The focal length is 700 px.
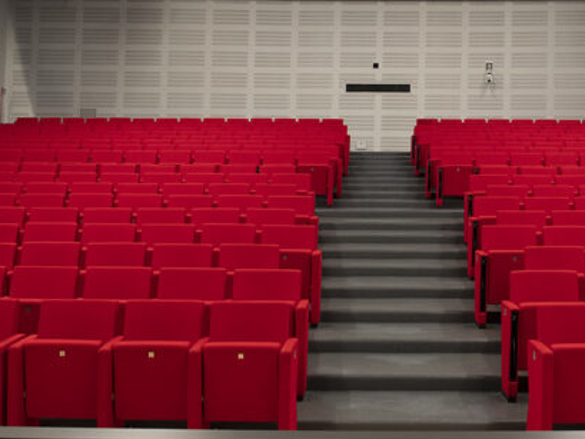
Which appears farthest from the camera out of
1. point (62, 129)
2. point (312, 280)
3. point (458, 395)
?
point (62, 129)

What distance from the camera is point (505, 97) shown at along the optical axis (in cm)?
1216

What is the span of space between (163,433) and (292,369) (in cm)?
158

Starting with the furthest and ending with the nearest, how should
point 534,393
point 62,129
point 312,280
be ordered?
point 62,129
point 312,280
point 534,393

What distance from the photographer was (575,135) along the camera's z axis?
959 cm

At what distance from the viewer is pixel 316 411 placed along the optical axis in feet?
11.8

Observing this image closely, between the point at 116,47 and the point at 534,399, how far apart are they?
1139 centimetres

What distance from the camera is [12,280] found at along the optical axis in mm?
3993

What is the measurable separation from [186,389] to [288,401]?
0.43m

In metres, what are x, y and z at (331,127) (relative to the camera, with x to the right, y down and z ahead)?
(0.58, -1.35, 10.33)

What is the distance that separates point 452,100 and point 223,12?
4.39 meters

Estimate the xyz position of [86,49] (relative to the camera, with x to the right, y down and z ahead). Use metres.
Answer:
(-3.63, -3.05, 12.98)

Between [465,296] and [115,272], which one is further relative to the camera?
[465,296]

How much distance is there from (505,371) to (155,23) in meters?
10.8

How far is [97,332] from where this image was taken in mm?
3376

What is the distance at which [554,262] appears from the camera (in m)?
4.13

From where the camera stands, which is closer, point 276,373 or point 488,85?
point 276,373

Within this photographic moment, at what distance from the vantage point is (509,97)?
39.9 feet

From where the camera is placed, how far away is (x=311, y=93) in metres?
12.5

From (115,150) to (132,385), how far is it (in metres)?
5.91

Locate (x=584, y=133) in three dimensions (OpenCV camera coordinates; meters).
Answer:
(4.21, -1.23, 9.72)

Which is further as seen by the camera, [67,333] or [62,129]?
[62,129]

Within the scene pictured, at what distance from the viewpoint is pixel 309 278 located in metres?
4.43
